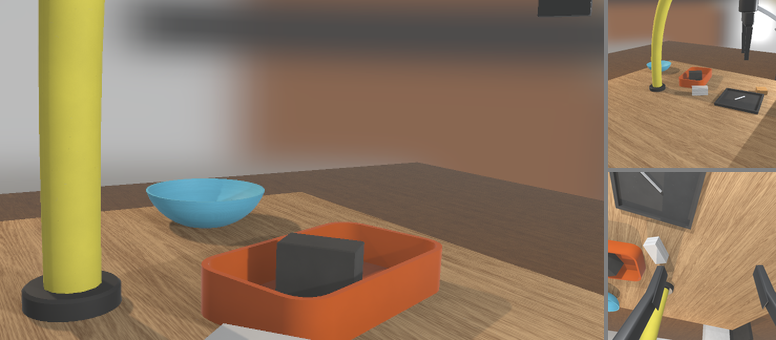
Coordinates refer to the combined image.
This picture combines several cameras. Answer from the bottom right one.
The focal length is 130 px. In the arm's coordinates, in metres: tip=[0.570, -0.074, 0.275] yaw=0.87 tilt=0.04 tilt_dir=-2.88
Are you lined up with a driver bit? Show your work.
Driver bit: at (649, 179)
Going straight down, the gripper lands at: (712, 186)
Gap right in the picture ≈ -0.141 m
Gap up in the picture ≈ 0.015 m
Picture right, in the arm's axes = (cos(yaw), sin(yaw)) = (cos(0.87), sin(0.87)) = (0.645, 0.764)
Picture up, in the arm's axes = (-sin(yaw), cos(yaw)) = (-0.764, 0.645)
Move = gap right × picture right + gap up × picture up = -0.141 × (0.645, 0.764) + 0.015 × (-0.764, 0.645) = (-0.102, -0.098) m
Target = tip + move = (0.570, -0.074) + (-0.102, -0.098) = (0.468, -0.172) m
Distance to move = √((-0.102)² + (-0.098)²) = 0.141 m
Lined up (within 0.02 m)? 0.141 ≥ 0.02, so no
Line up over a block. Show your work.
Block: at (656, 250)
Going straight down, the gripper lands at: (712, 186)
Gap right in the picture ≈ -0.167 m
Gap up in the picture ≈ -0.167 m
Picture right, in the arm's axes = (cos(yaw), sin(yaw)) = (cos(0.87), sin(0.87)) = (0.645, 0.764)
Picture up, in the arm's axes = (-sin(yaw), cos(yaw)) = (-0.764, 0.645)
Move = gap right × picture right + gap up × picture up = -0.167 × (0.645, 0.764) + (-0.167) × (-0.764, 0.645) = (0.020, -0.235) m
Target = tip + move = (0.570, -0.074) + (0.020, -0.235) = (0.590, -0.309) m
Distance to move = √(0.020² + (-0.235)²) = 0.236 m
Lined up to begin with (within 0.02 m)? 0.236 ≥ 0.02, so no
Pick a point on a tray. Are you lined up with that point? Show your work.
Tray: at (655, 203)
Going straight down, the gripper lands at: (712, 186)
Gap right in the picture ≈ -0.145 m
Gap up in the picture ≈ -0.040 m
Picture right, in the arm's axes = (cos(yaw), sin(yaw)) = (cos(0.87), sin(0.87)) = (0.645, 0.764)
Picture up, in the arm's axes = (-sin(yaw), cos(yaw)) = (-0.764, 0.645)
Move = gap right × picture right + gap up × picture up = -0.145 × (0.645, 0.764) + (-0.040) × (-0.764, 0.645) = (-0.063, -0.137) m
Target = tip + move = (0.570, -0.074) + (-0.063, -0.137) = (0.507, -0.211) m
Distance to move = √((-0.063)² + (-0.137)²) = 0.151 m
Lined up (within 0.02 m)? 0.151 ≥ 0.02, so no
